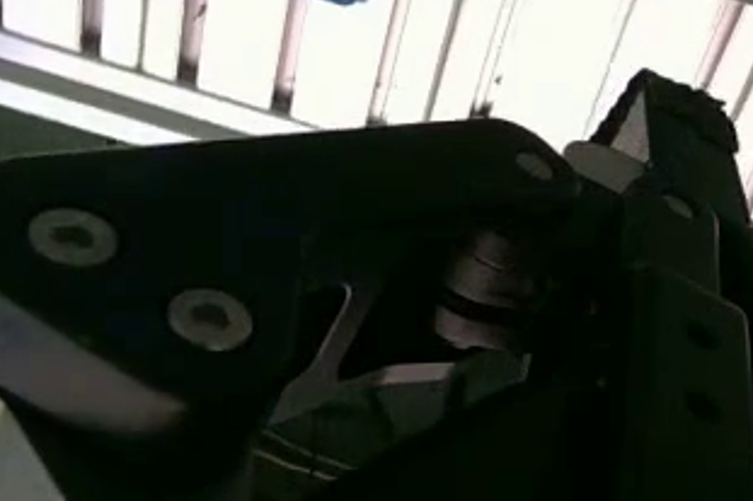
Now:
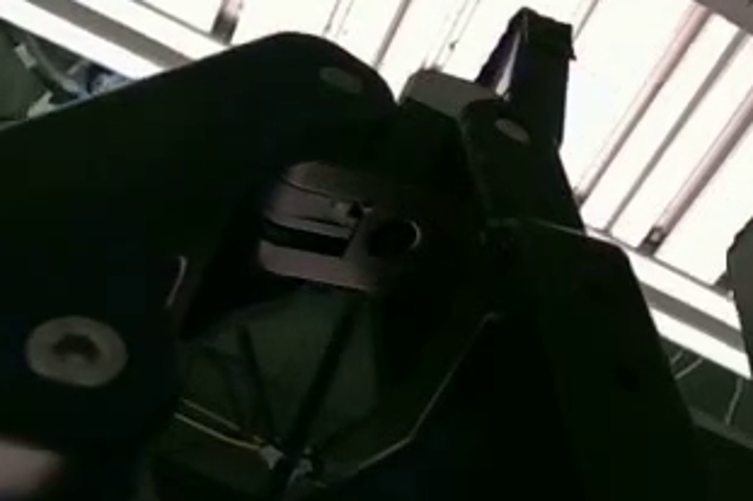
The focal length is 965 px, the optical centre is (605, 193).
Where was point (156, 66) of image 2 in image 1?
hidden
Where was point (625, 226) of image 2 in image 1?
hidden
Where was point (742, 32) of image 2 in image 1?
out of view
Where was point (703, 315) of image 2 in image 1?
out of view
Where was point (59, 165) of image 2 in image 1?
on the gripper
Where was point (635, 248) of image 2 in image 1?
hidden
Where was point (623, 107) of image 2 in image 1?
hidden
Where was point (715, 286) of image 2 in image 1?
out of view
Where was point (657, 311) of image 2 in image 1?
hidden
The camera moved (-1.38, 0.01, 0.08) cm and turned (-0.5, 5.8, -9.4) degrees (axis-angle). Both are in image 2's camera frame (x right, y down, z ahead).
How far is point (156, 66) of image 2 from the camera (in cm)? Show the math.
In image 1: hidden, so can't triangulate
Depth by eye ≈ 39.3 cm
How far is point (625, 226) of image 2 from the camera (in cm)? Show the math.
In image 1: hidden, so can't triangulate
Depth by eye ≈ 42.5 cm
